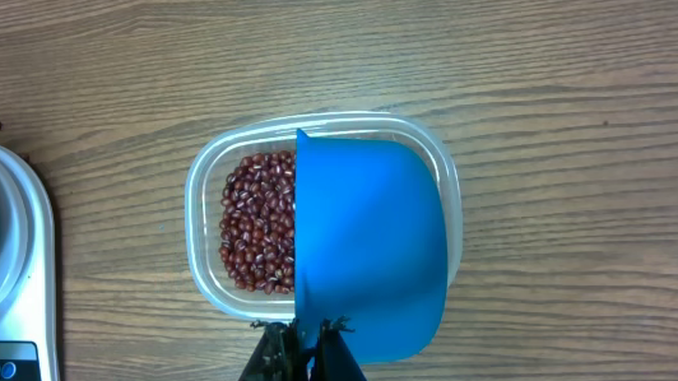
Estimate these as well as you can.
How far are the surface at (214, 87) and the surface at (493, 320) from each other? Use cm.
27.0 centimeters
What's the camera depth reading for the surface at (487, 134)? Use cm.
30.1 centimeters
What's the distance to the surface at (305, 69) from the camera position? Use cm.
31.5 centimeters
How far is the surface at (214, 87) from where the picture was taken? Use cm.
32.1 centimeters
